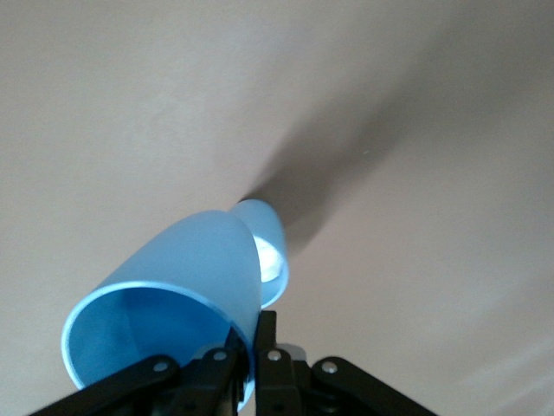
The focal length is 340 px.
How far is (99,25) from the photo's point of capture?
0.998 feet

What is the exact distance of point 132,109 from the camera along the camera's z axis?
0.33 m

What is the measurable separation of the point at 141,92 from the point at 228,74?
0.287ft

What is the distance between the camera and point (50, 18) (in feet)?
0.99

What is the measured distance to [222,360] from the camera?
0.374 ft

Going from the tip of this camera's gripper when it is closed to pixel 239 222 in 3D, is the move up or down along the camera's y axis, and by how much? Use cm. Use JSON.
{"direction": "up", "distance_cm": 5.2}

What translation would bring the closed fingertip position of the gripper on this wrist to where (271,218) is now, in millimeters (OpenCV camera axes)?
(3, -50, 173)

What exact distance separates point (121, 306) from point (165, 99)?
0.23 m

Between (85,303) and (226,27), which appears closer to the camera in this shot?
(85,303)

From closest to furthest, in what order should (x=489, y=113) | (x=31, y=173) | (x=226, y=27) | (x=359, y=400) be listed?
1. (x=359, y=400)
2. (x=226, y=27)
3. (x=489, y=113)
4. (x=31, y=173)

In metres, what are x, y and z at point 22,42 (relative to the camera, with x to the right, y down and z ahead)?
(-0.240, -0.156, 0.312)

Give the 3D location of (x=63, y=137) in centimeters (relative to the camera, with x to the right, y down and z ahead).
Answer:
(-22.4, -7.5, 34.5)

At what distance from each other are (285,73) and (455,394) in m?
0.49

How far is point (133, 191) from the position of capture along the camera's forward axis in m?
0.37

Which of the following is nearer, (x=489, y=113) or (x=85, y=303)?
(x=85, y=303)

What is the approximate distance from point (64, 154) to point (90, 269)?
0.14 m

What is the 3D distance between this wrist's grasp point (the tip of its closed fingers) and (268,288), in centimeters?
15.4

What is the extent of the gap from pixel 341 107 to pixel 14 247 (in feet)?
1.35

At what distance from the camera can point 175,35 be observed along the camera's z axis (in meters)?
0.30

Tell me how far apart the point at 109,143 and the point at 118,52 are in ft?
0.29

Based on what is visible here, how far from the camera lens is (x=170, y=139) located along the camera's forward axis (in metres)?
0.34

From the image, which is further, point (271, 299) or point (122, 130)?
point (122, 130)

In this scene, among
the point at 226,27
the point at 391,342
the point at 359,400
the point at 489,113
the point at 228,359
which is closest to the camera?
the point at 359,400

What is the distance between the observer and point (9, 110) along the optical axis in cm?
33.6

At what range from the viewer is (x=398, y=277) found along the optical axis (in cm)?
39.9

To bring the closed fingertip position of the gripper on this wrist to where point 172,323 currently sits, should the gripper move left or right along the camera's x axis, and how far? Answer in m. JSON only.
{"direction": "left", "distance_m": 0.046}

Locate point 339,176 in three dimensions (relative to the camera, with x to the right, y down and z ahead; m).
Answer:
(0.064, -0.035, 0.352)
